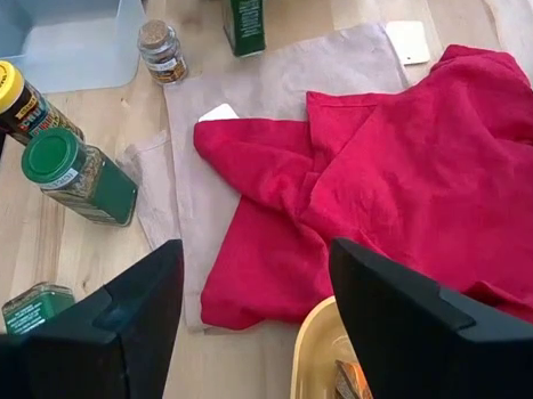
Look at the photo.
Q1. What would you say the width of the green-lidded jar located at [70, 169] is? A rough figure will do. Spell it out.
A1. Two inches.

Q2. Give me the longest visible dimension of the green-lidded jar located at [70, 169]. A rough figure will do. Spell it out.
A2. Four inches.

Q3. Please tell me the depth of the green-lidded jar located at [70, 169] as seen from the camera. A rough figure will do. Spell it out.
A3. Ten inches.

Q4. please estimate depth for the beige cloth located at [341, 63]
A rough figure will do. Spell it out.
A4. Fourteen inches.

